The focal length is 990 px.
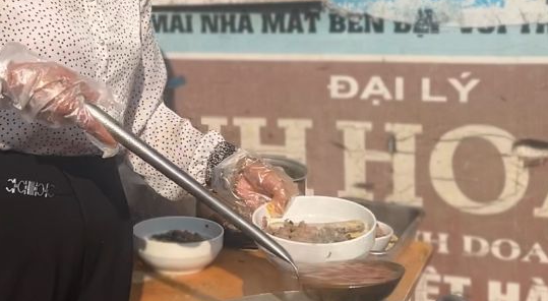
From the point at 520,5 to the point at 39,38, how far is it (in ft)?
6.07

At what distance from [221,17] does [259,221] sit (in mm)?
1356

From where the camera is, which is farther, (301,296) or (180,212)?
(180,212)

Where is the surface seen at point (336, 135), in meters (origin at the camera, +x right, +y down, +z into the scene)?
(0.21, -0.05, 3.55)

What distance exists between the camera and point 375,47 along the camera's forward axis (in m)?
3.45

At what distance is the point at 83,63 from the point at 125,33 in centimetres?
16

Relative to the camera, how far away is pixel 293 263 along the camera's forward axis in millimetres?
2236

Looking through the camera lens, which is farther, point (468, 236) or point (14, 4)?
point (468, 236)

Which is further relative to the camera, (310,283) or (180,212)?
(180,212)

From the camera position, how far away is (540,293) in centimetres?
347

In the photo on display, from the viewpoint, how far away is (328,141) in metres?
3.56

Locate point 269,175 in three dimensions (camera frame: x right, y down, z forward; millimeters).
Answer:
(-12, 59, 2424)

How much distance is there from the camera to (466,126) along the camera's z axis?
341cm

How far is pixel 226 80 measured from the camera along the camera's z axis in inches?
143

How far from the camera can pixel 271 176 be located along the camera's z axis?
2.43 meters

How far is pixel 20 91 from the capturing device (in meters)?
1.79

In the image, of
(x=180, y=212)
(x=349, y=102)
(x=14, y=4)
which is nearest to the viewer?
(x=14, y=4)

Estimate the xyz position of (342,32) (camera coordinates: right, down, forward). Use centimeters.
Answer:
(23, -41, 347)

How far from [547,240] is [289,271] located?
143 centimetres

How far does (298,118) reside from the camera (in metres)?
3.57

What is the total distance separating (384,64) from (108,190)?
1.54 metres

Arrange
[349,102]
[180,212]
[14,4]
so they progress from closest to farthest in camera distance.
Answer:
[14,4] < [180,212] < [349,102]

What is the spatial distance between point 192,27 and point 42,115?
6.06 ft
